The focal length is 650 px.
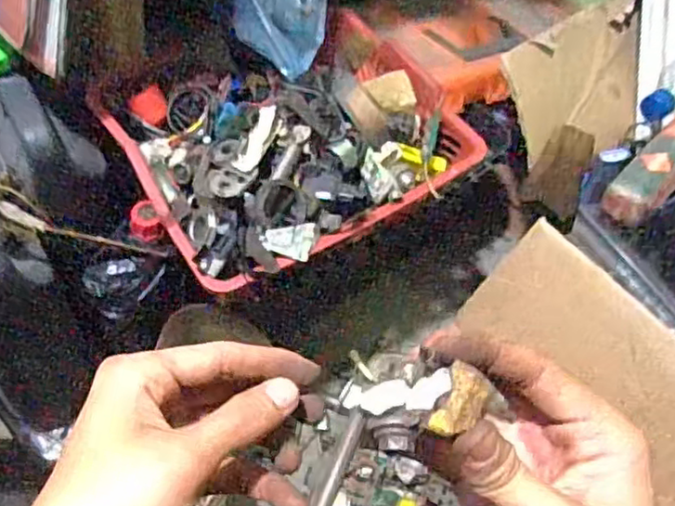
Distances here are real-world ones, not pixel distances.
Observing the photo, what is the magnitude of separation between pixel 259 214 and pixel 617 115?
51.9 centimetres

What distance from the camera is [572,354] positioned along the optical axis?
797 millimetres

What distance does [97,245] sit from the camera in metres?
0.641

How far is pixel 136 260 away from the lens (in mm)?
674

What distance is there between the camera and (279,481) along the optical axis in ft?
0.865

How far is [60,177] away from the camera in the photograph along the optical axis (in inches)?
23.70

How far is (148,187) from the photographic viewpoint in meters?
0.587

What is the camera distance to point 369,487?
737mm

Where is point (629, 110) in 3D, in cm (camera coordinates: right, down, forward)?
(35.1, -16.9, 87.7)

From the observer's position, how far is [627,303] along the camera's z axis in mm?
758

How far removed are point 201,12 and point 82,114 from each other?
147 mm

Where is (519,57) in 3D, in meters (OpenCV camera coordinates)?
(0.194, -0.212, 0.777)

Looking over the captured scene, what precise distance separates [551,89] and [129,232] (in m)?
0.506

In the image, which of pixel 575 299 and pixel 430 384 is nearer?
pixel 430 384

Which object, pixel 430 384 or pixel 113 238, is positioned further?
pixel 113 238

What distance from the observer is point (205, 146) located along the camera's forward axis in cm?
61.3

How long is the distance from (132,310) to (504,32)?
610 mm

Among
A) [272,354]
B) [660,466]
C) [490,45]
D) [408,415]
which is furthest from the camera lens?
[490,45]

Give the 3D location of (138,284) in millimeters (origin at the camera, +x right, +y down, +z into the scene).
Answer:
(-217, 34, 681)

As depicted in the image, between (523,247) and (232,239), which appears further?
(523,247)

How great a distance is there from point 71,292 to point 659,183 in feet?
2.135

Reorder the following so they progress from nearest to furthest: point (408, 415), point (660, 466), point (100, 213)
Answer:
point (408, 415) < point (100, 213) < point (660, 466)

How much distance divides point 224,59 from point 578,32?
427 millimetres
